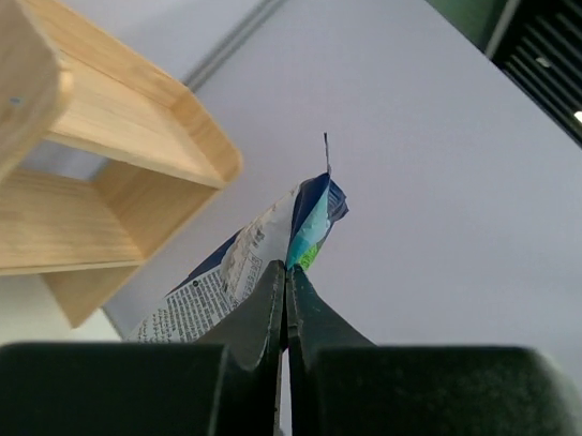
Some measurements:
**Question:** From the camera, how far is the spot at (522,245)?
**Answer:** Looks like 76.5 cm.

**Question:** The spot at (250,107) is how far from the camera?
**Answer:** Approximately 91.9 cm.

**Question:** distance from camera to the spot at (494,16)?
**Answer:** That's 265.0 cm.

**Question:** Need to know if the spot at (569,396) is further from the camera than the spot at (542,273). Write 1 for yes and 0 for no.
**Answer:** 0

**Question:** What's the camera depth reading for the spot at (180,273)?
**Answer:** Estimated at 94.5 cm.

